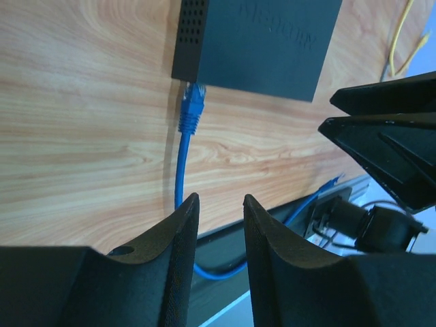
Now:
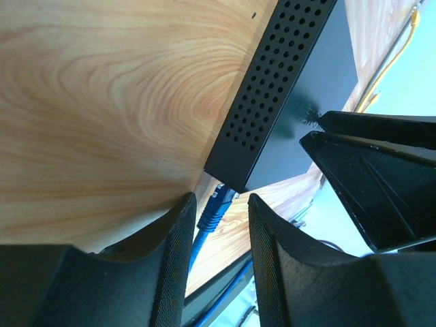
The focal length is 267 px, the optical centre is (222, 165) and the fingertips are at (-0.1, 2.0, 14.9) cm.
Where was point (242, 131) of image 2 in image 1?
[188, 31]
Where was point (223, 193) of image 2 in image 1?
[190, 93]
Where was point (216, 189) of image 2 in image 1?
[186, 93]
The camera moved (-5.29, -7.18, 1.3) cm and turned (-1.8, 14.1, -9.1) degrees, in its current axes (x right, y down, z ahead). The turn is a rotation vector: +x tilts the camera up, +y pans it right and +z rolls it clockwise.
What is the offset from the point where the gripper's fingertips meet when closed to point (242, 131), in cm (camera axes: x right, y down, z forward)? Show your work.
Same point in image 1: (188, 31)
Lens distortion: small
With the camera's turn undone = (188, 31) rotated by (1.8, -14.1, 9.1) degrees = (141, 3)
Parallax in y = 3 − 131 = -128 px
Pixels from centre = 3 − 165 = -162 px
Depth = (focal length × move down − pixels from centre × move ahead) / parallax = (267 × (-7.18) − (-162) × 1.3) / (-128) = (-1917.06 − (-210.6)) / (-128) = -1706.46 / (-128) = 13.3 cm
Right of the camera = (x − centre x) × depth / focal length = (242 − 222) × 13.3 / 267 = 1.0 cm
Down from the camera = (y − centre y) × depth / focal length = (131 − 165) × 13.3 / 267 = -1.7 cm
Offset = (right, down, depth) − fingertips = (1.0, -1.7, 13.3) − (-0.1, 2.0, 14.9) = (1.1, -3.7, -1.6) cm
Between the fingers? no
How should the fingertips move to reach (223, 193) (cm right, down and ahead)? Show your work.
Same point in image 1: (190, 93)
Lens distortion: small
With the camera's turn undone = (190, 93) rotated by (1.8, -14.1, 9.1) degrees = (133, 70)
Parallax in y = 70 − 193 = -123 px
Pixels from centre = 70 − 165 = -95 px
Depth = (focal length × move down − pixels from centre × move ahead) / parallax = (267 × (-7.18) − (-95) × 1.3) / (-123) = (-1917.06 − (-123.5)) / (-123) = -1793.56 / (-123) = 14.6 cm
Right of the camera = (x − centre x) × depth / focal length = (223 − 222) × 14.6 / 267 = 0.1 cm
Down from the camera = (y − centre y) × depth / focal length = (193 − 165) × 14.6 / 267 = 1.5 cm
Offset = (right, down, depth) − fingertips = (0.1, 1.5, 14.6) − (-0.1, 2.0, 14.9) = (0.2, -0.5, -0.3) cm
Between the fingers? yes
